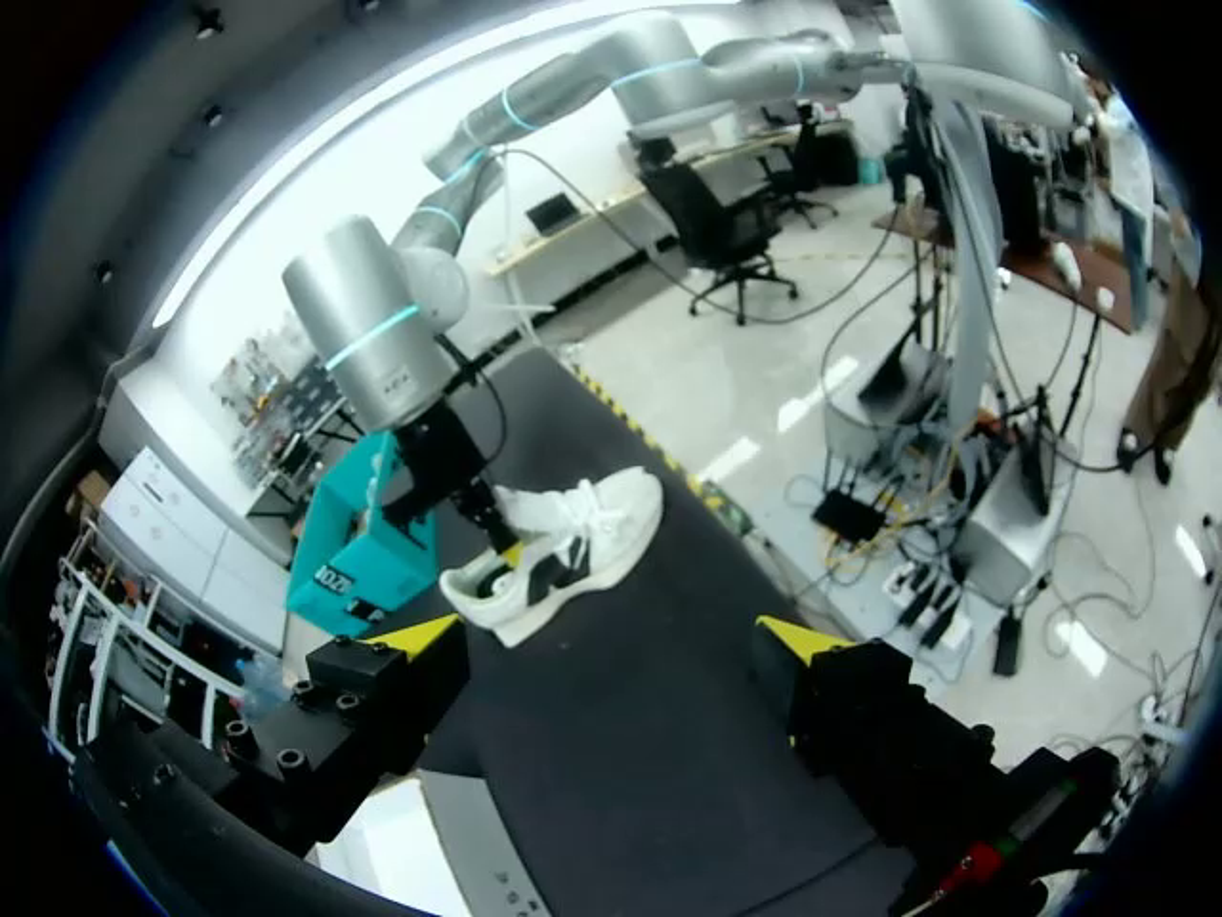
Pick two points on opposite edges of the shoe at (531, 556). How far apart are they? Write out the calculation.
Physical span ≈ 28.7 cm
Endpoints: (452, 605), (658, 480)
Span in the image = sqrt((658 - 452)^2 + (605 - 480)^2) = 241 px
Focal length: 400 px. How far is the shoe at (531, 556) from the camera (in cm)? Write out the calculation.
Depth = focal length * physical span / span in the image = 400 * 28.7 / 241 = 47.6 cm
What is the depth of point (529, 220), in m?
2.73
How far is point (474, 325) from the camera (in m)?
3.02
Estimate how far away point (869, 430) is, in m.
0.91
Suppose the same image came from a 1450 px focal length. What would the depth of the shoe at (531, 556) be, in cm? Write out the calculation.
Depth = focal length * physical span / span in the image = 1450 * 28.7 / 241 = 172.7 cm
